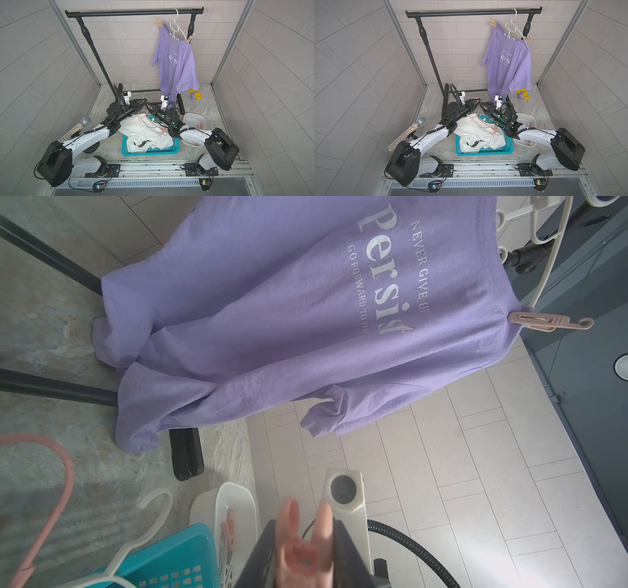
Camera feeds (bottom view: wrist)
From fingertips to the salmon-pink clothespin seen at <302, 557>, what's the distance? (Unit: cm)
About 1.8 cm from the salmon-pink clothespin seen at <302, 557>.
